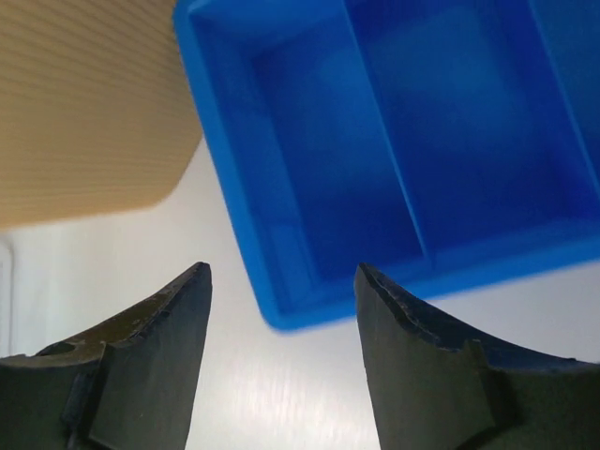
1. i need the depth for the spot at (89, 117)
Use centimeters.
About 21.2 centimeters.
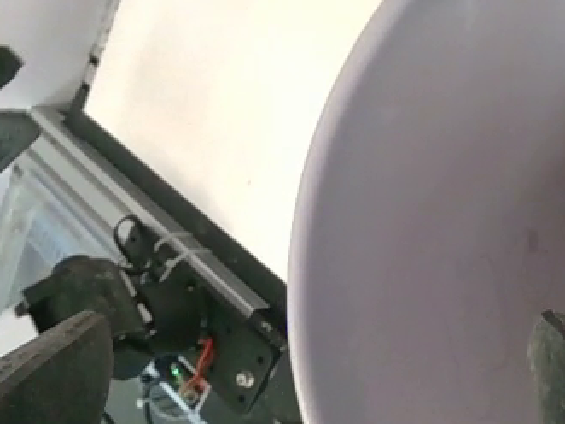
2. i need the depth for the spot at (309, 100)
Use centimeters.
About 57.0 centimeters.
